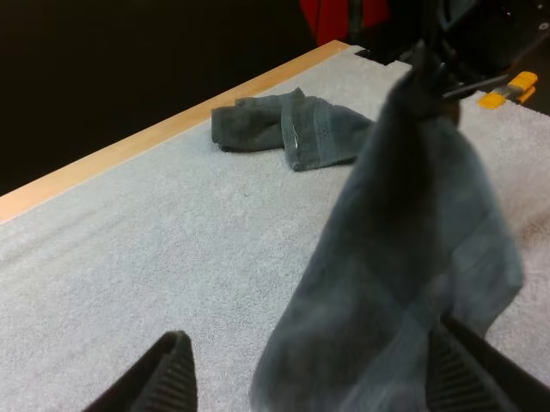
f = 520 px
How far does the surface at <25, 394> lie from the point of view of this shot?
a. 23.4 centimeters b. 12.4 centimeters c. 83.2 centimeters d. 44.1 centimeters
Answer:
d.
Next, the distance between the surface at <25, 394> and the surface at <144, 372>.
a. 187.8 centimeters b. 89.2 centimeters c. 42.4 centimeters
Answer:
c.
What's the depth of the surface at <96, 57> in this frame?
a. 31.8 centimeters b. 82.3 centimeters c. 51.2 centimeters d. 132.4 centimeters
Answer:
b.
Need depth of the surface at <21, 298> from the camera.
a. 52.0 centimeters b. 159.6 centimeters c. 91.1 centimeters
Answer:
a.
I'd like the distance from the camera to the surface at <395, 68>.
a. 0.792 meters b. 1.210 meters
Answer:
a.
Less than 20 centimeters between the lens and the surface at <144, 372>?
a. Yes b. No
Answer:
a.
